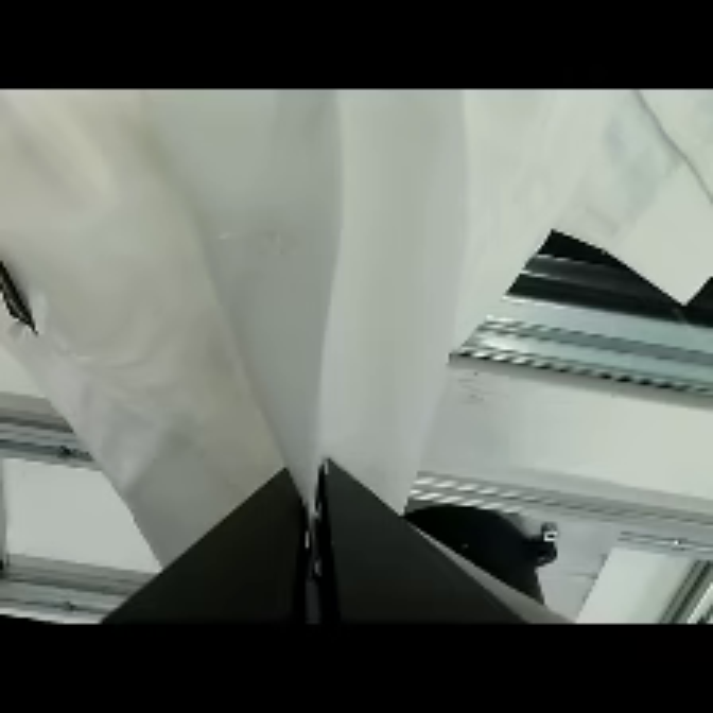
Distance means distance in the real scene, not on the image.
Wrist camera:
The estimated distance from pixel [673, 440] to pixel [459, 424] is 12.4cm.
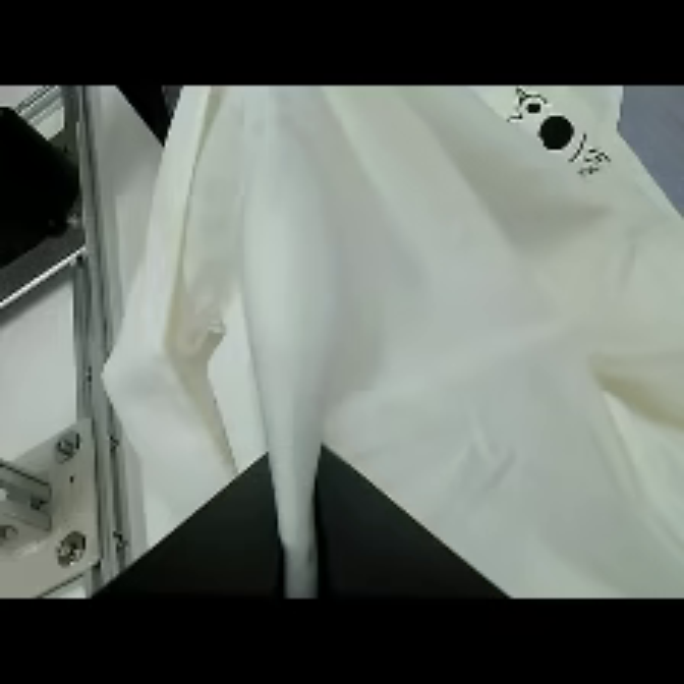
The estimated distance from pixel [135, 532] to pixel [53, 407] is 14.9cm.
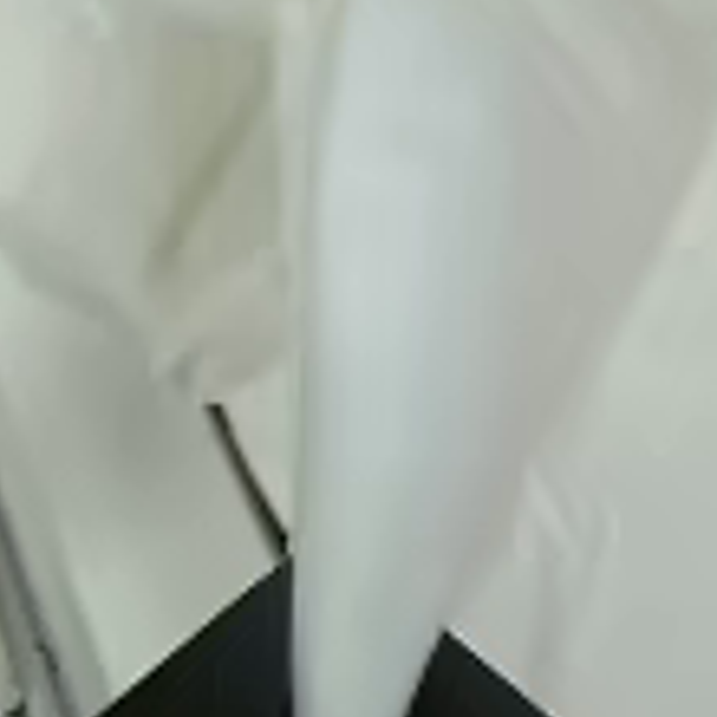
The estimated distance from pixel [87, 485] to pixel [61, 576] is 3.0cm.
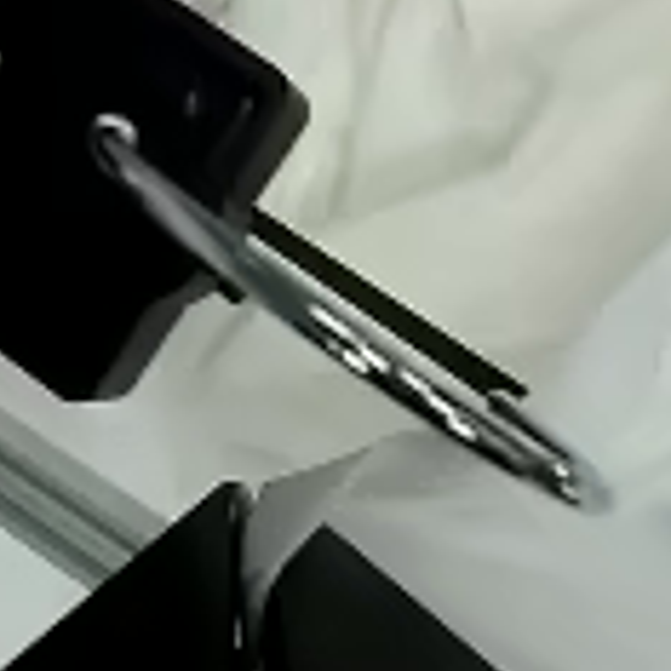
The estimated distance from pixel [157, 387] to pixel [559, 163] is 16.9cm.
